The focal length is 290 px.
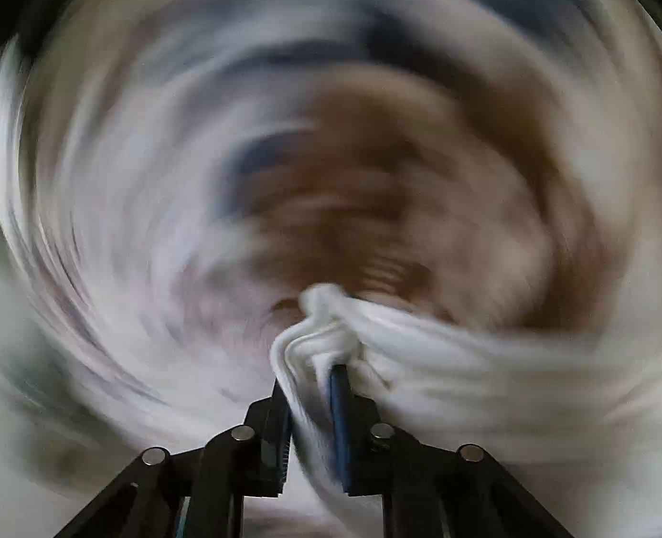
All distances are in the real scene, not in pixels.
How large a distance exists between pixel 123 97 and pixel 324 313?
0.147 metres

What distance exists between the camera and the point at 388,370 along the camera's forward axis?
0.103m

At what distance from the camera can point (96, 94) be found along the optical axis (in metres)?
0.104

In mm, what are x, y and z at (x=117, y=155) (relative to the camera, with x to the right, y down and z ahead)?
(-111, -64, 118)

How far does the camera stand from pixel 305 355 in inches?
4.06

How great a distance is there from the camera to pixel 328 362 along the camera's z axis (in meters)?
0.103

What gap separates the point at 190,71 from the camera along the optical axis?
0.088m

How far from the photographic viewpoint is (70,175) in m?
0.141

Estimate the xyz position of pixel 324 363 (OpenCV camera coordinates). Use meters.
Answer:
(-0.002, 0.034, 0.103)

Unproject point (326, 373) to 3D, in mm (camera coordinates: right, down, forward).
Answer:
(-1, 38, 103)

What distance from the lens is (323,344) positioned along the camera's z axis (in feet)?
0.342

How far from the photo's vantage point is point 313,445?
0.274ft

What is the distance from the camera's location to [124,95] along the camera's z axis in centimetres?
10.3
